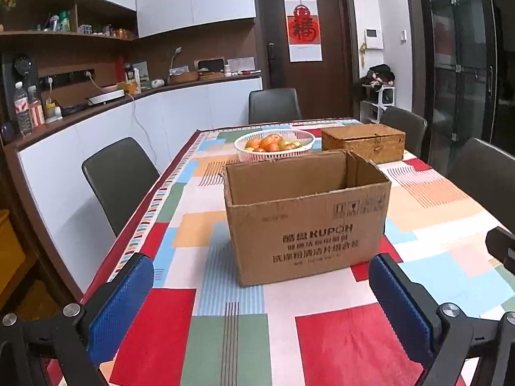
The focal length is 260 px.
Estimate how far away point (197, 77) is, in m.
2.124
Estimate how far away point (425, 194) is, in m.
0.566
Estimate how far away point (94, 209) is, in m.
1.080
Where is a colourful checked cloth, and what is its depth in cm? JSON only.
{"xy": [230, 338], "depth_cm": 29.9}
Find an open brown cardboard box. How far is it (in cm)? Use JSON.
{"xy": [307, 223], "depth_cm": 34.1}
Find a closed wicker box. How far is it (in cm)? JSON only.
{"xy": [364, 143], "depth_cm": 72.4}
